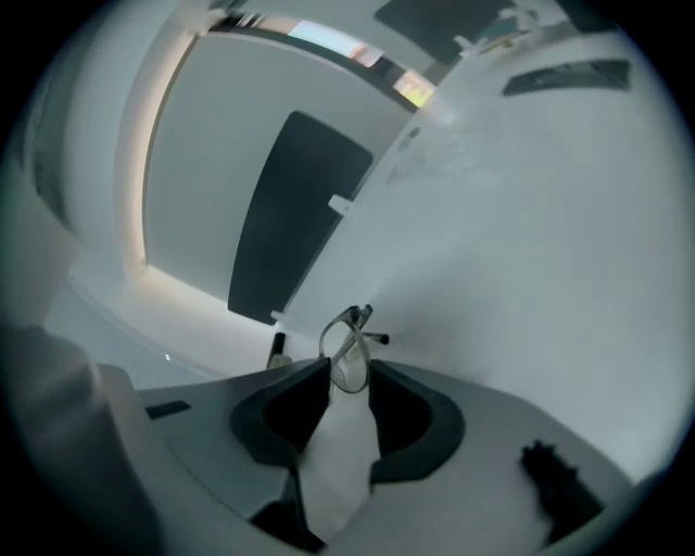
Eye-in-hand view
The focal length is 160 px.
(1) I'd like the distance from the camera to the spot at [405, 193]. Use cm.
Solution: Approx. 19.3cm.
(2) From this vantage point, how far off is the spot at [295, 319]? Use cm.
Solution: Approx. 44.1cm.
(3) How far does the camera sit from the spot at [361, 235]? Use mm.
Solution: Approx. 272mm.
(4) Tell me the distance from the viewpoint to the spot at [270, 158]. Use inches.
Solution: Approx. 13.1in.
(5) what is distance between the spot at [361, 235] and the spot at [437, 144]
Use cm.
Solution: Approx. 17.6cm.
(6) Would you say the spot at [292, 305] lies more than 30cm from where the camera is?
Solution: Yes.
